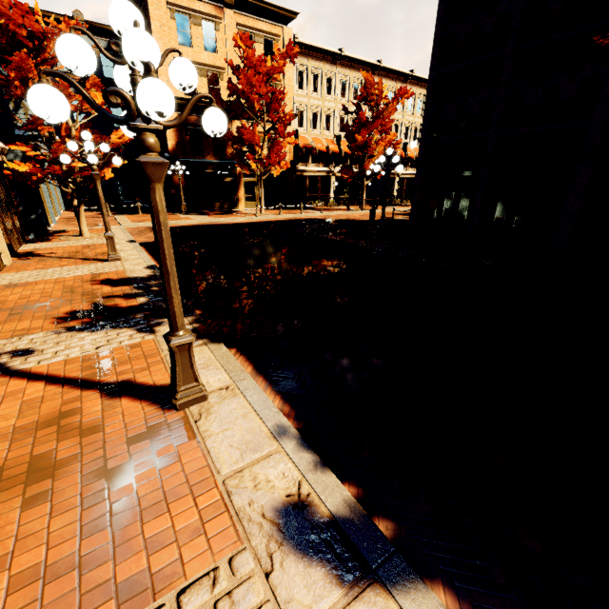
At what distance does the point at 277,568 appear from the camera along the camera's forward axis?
2.07 metres

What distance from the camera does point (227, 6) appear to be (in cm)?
2200

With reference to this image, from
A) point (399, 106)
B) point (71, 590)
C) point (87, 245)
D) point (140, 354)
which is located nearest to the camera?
point (71, 590)

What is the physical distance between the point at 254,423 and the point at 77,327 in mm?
4164

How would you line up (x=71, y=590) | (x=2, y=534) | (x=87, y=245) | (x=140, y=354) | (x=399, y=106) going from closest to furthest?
(x=71, y=590) < (x=2, y=534) < (x=140, y=354) < (x=87, y=245) < (x=399, y=106)

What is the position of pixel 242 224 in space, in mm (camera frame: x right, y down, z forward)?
(-4007, -5170, 19578)

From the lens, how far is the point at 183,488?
104 inches

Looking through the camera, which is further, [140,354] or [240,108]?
[240,108]

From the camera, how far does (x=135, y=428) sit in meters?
3.26

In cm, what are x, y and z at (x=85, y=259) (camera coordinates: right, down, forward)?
(-730, -151, 1014)

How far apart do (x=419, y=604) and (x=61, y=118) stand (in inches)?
164

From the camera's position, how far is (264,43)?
965 inches

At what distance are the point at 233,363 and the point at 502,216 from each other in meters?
12.4

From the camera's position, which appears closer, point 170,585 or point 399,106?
point 170,585

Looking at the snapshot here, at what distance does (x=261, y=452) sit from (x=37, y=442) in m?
2.28

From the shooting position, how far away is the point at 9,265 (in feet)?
30.8

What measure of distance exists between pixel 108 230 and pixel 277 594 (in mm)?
10543

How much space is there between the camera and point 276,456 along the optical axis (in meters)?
2.92

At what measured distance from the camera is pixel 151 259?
421 inches

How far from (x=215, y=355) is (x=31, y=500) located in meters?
2.40

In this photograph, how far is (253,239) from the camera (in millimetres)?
14531

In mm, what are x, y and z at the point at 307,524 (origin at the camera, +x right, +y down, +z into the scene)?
(26, 1694, 2342)

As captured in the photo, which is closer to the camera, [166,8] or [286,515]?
[286,515]
